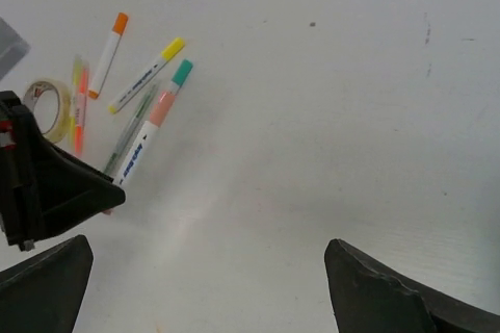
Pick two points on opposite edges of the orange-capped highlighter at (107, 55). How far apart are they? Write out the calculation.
Real size ≈ 12.3 cm
Endpoints: (91, 97), (124, 13)
Apparent size = sqrt((124 - 91)^2 + (97 - 13)^2) = 90 px
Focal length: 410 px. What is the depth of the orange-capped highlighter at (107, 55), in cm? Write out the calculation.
Distance from the camera = focal length * real size / apparent size = 410 * 12.3 / 90 = 56.0 cm
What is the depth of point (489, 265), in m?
0.296
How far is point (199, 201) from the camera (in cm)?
41.7
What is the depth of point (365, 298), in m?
0.111
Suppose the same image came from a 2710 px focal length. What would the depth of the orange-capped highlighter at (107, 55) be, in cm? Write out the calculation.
Distance from the camera = focal length * real size / apparent size = 2710 * 12.3 / 90 = 370.4 cm
